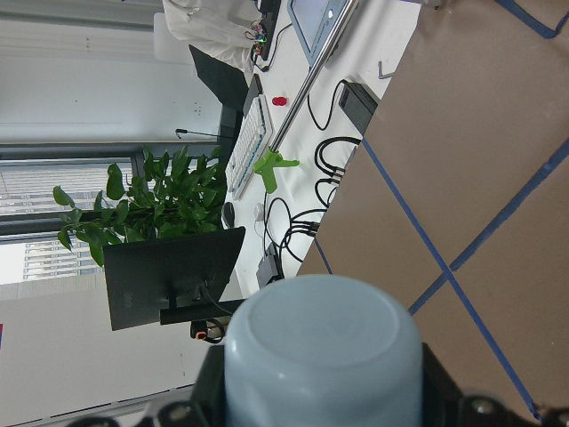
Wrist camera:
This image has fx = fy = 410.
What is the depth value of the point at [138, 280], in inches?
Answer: 39.4 in
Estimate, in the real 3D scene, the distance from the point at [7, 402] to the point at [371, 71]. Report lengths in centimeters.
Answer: 232.6 cm
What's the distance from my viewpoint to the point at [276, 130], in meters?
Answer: 1.104 m
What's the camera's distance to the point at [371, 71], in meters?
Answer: 0.706 m
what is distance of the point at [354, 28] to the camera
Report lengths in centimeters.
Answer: 74.2 cm
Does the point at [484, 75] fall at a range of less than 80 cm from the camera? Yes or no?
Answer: Yes
